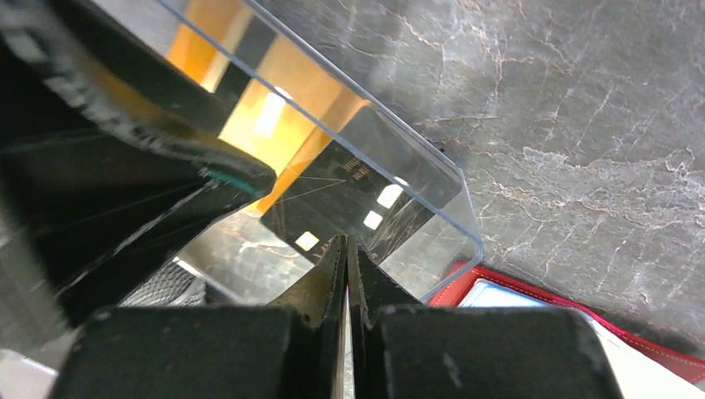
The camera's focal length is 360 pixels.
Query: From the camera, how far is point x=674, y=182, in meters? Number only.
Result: 0.162
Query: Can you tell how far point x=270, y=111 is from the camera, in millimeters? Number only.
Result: 168
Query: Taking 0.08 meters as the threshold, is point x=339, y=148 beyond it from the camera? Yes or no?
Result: Yes
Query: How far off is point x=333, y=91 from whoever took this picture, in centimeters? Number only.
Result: 16.2
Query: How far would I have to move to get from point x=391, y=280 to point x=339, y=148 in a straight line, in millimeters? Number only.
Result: 91
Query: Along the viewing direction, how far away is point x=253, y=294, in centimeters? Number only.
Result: 24.8
